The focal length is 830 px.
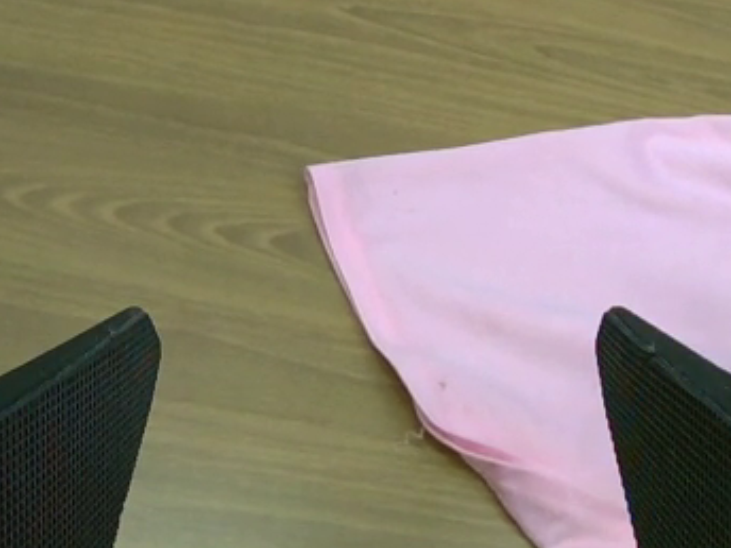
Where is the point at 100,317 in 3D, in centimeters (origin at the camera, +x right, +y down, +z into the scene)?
(-12.0, 1.9, 38.8)

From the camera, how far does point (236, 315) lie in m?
0.398

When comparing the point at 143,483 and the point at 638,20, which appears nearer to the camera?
the point at 143,483

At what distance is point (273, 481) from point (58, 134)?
20.8 centimetres

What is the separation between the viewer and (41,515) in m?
0.108

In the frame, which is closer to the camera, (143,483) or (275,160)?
(143,483)

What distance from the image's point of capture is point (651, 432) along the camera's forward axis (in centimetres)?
12.0

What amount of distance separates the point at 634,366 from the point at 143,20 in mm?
414

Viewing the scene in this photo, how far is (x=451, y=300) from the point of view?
1.369ft

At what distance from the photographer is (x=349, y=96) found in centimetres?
46.8

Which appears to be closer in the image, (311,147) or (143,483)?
(143,483)

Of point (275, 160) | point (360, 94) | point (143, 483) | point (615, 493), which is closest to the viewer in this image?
point (143, 483)

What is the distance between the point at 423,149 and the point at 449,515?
0.643 ft

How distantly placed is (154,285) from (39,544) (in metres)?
0.298

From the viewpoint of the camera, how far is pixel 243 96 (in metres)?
0.456

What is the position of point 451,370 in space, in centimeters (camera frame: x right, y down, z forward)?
(4.1, 4.6, 40.0)

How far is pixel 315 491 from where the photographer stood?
0.366 meters

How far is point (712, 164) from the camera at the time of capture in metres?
0.481

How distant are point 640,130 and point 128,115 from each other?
0.292 m

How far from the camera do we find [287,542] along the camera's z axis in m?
0.355

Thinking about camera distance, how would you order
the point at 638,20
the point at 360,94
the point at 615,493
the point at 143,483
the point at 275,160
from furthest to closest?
the point at 638,20 → the point at 360,94 → the point at 275,160 → the point at 615,493 → the point at 143,483

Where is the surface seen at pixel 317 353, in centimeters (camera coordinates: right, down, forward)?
(-2.2, 3.7, 39.5)

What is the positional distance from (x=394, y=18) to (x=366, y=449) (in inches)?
10.47
